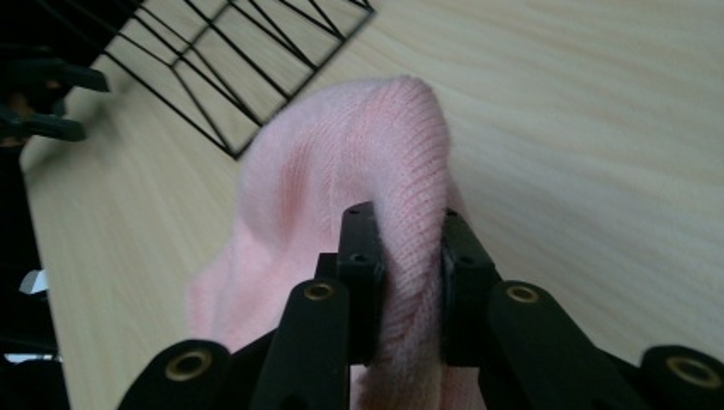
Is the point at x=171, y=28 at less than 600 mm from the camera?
yep
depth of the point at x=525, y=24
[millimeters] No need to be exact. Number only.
226
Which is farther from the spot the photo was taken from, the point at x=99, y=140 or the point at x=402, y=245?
point at x=99, y=140
